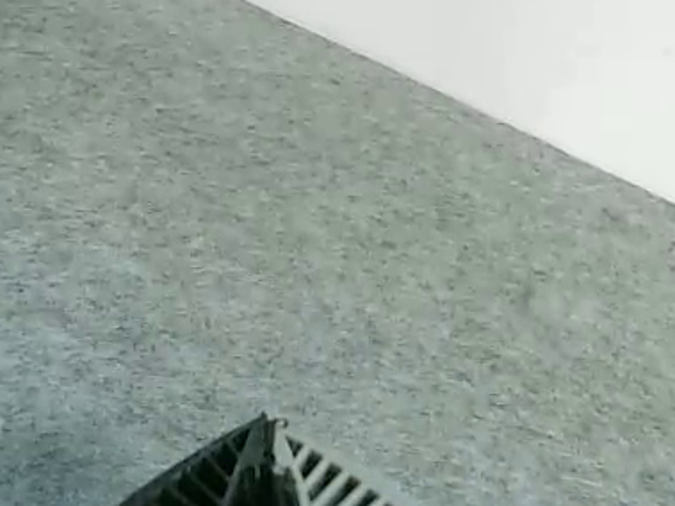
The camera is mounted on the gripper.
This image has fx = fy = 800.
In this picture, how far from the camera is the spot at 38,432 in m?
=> ~0.226 meters.
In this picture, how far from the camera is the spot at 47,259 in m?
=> ~0.281 meters.
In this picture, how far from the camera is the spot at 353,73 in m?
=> ~0.462 meters.
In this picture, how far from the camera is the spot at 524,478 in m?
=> ~0.262 meters.
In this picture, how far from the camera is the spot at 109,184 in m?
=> ~0.322 meters.
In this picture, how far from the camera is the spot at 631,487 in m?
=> ~0.271 meters.
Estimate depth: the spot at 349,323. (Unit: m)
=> ~0.297 meters.
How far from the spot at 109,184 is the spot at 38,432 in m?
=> ~0.124 meters.
